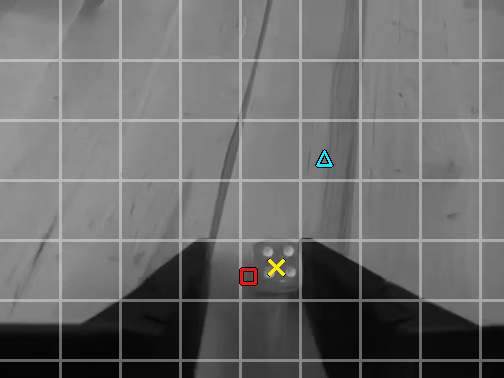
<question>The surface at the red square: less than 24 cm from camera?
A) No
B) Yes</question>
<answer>B) Yes</answer>
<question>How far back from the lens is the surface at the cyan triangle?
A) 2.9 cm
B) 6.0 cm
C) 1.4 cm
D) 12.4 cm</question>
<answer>D) 12.4 cm</answer>
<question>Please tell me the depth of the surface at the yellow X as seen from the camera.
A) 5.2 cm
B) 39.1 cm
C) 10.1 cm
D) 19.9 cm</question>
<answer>C) 10.1 cm</answer>
